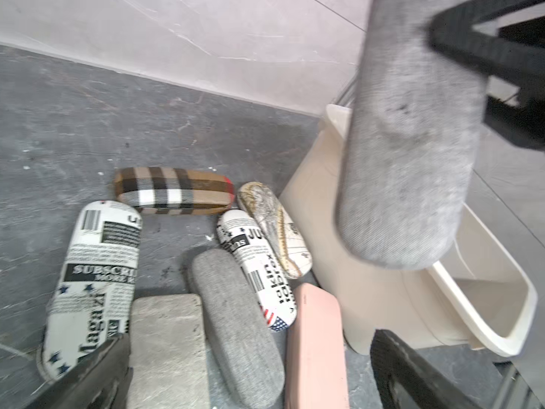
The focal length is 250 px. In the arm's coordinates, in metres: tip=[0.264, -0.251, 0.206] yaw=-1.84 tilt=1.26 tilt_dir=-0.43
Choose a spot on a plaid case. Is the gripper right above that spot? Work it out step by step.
Plaid case: at (167, 190)
Spot straight below the gripper: (162, 407)
Gap right in the picture ~ -0.046 m
Gap up in the picture ~ 0.204 m
Picture right, in the arm's axes = (cos(yaw), sin(yaw)) = (cos(-1.84), sin(-1.84)) = (-0.266, -0.964)
Picture up, in the arm's axes = (-sin(yaw), cos(yaw)) = (0.964, -0.266)
Move = gap right * picture right + gap up * picture up = -0.046 * (-0.266, -0.964) + 0.204 * (0.964, -0.266) = (0.209, -0.010) m
Target = tip + move = (0.264, -0.251) + (0.209, -0.010) = (0.473, -0.261) m
Distance to move = sqrt(0.209**2 + (-0.010)**2) = 0.209 m
Lined up (within 0.02 m)? 0.209 >= 0.02, so no
